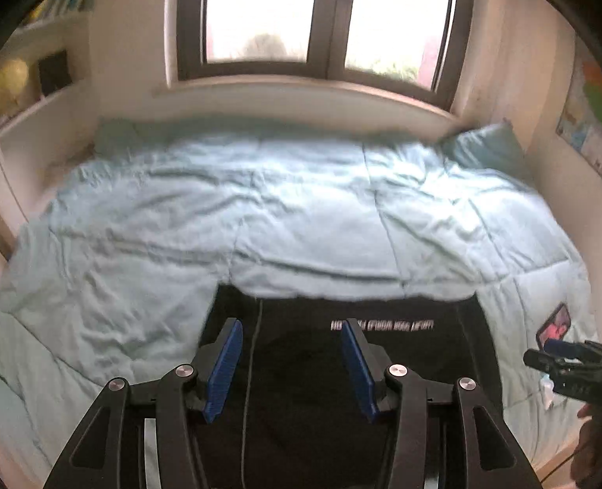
Q1. nearer the camera? pixel (329, 436) or pixel (407, 116)
A1. pixel (329, 436)

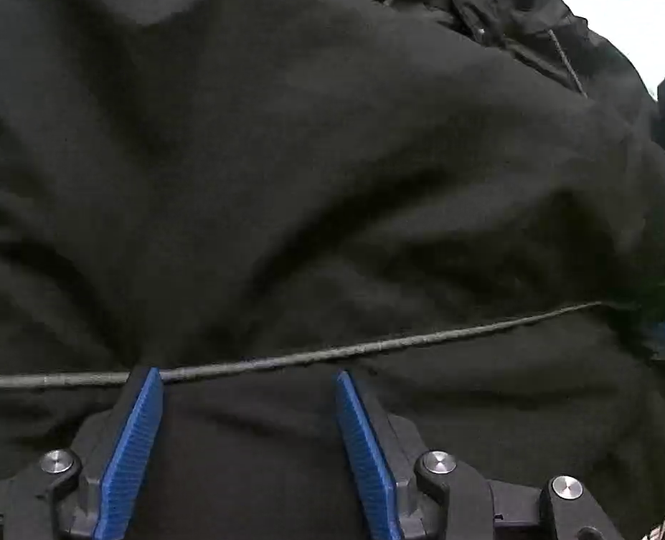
Q2. nearer the camera? pixel (427, 0) or pixel (140, 160)
A2. pixel (140, 160)

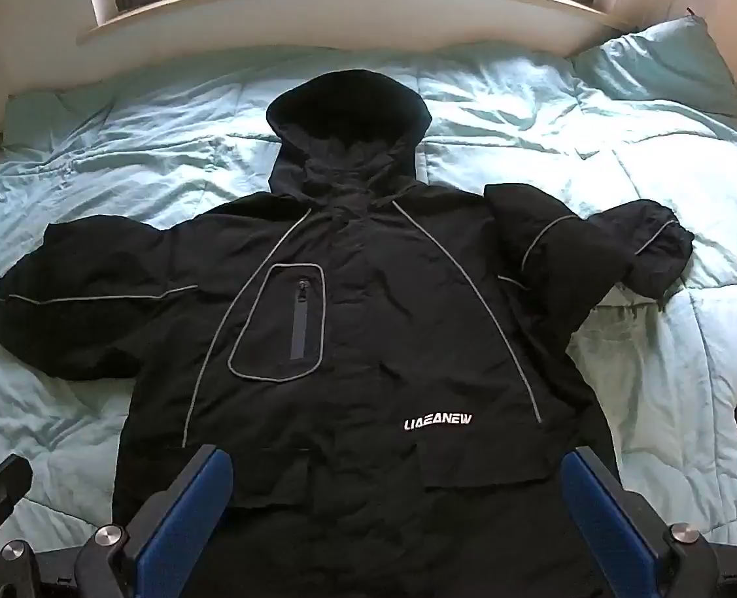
Q3. nearer the camera? pixel (655, 326) or pixel (530, 555)
A3. pixel (530, 555)

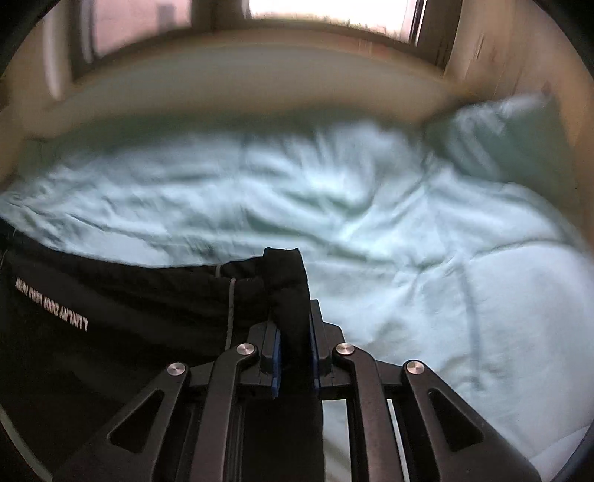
Q4. nearer the camera? pixel (413, 293) or pixel (129, 146)
A4. pixel (413, 293)

